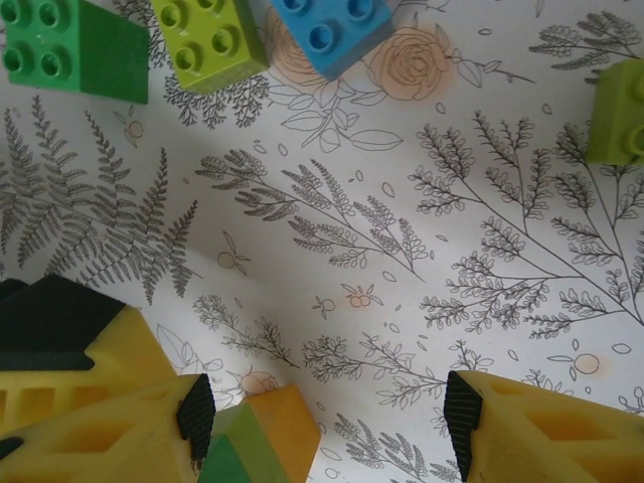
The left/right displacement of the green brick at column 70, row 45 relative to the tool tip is 9.0cm to the left.
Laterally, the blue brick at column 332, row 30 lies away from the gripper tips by 0.2cm to the right.
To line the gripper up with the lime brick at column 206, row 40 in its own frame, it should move 4.5cm to the left and 7.8cm up.
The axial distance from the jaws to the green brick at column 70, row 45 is 8.5cm.
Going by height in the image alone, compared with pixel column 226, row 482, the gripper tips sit higher.
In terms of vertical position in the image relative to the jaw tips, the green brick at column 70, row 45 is further up.
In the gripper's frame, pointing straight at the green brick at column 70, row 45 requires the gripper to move up.
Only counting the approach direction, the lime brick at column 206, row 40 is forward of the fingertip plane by 9.5cm.
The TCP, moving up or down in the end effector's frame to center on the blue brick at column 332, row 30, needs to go 8.0cm up.
